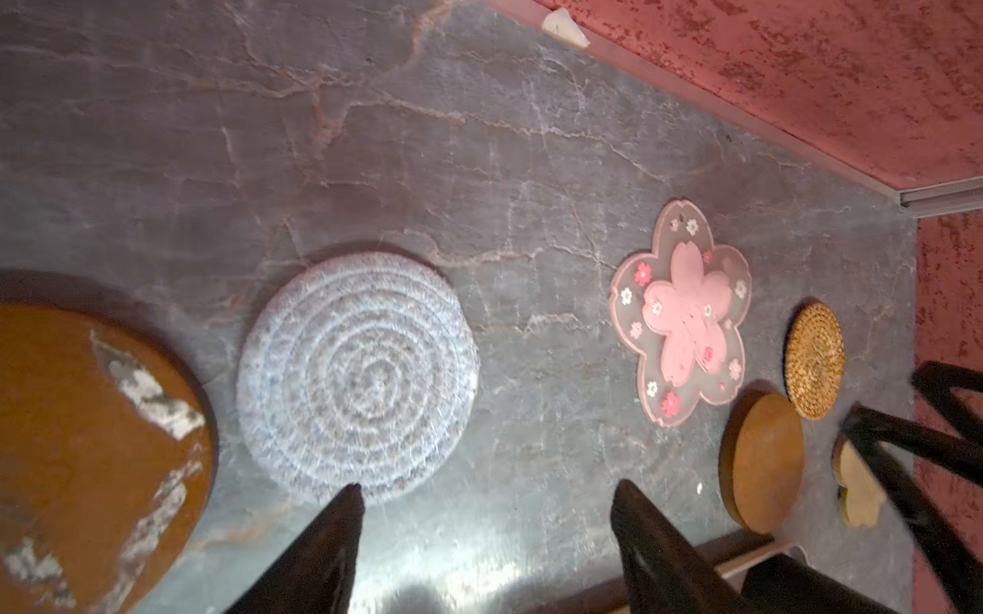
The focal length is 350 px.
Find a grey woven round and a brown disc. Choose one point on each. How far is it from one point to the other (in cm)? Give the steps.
Grey woven round: pixel (358, 377), depth ≈ 15.7 cm
Brown disc: pixel (81, 453), depth ≈ 11.3 cm
Offset in the image plane ≈ 7.7 cm
Depth offset = 15.7 - 11.3 = 4.4 cm
Total distance = sqrt(offset in the image plane^2 + depth offset^2) = sqrt(7.7^2 + 4.4^2) = 8.9 cm
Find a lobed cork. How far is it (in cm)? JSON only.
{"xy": [855, 488], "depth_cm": 37.1}
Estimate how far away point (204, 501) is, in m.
0.128
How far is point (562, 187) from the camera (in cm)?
21.3
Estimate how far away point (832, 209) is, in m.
0.367
